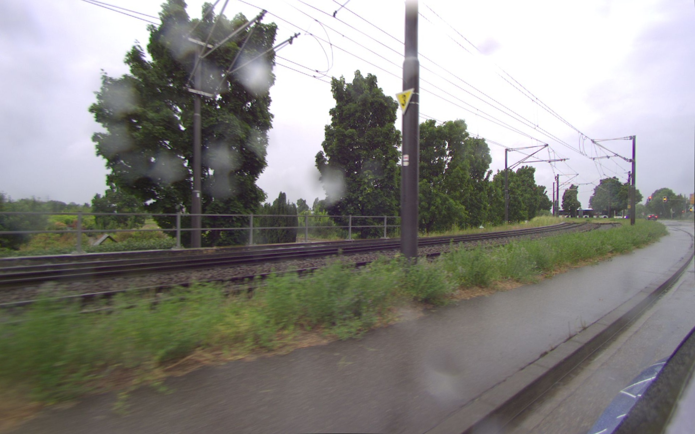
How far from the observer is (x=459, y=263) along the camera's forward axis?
6.18 meters

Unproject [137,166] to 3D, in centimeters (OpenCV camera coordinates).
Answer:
(-750, -163, 1314)

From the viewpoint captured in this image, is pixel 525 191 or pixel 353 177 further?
pixel 525 191

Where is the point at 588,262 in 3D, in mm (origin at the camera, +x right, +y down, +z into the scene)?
(6603, 1281, 9645)

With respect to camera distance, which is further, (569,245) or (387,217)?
(387,217)

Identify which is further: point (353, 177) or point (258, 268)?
point (353, 177)

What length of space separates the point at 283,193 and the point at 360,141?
1007 centimetres

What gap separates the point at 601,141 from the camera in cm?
2861

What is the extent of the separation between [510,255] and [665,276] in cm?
361

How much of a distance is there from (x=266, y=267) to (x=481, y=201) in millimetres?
31617

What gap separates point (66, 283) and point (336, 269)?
17.4 feet

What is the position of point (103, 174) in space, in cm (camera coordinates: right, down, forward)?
(-920, -143, 1383)

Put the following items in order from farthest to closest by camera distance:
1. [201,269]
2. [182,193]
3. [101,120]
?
[182,193] → [101,120] → [201,269]

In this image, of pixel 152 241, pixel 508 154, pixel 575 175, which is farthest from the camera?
pixel 575 175

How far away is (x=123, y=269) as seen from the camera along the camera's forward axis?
7242 mm

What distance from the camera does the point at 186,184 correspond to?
1377 centimetres

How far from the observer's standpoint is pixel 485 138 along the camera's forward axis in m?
37.1

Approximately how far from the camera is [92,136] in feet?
42.8

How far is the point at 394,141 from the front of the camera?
20.6 meters

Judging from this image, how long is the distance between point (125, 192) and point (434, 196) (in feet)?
64.6

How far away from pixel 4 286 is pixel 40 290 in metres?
0.76

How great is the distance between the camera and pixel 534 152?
3259 centimetres

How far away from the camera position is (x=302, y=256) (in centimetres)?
1020
